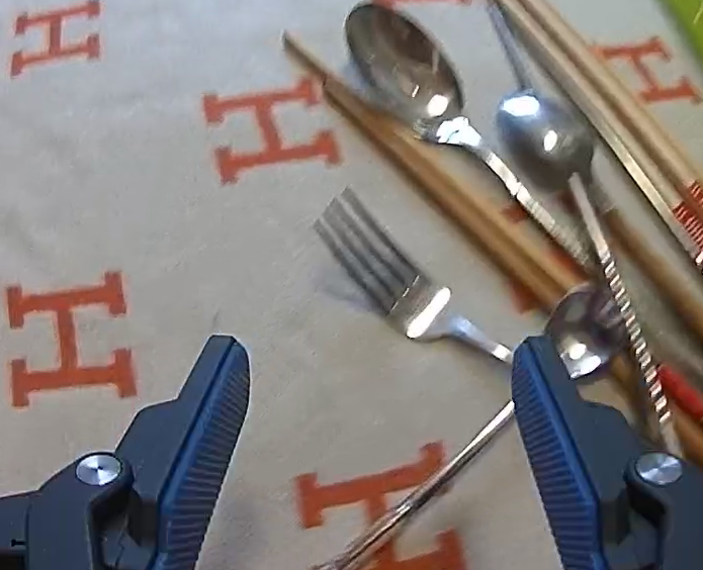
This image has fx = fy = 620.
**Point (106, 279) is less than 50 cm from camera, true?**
yes

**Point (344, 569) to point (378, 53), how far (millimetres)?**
182 mm

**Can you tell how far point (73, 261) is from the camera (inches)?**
8.2 in

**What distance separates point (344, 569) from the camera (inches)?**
6.7 in

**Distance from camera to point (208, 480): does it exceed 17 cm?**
no

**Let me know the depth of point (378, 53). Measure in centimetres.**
22.6 cm

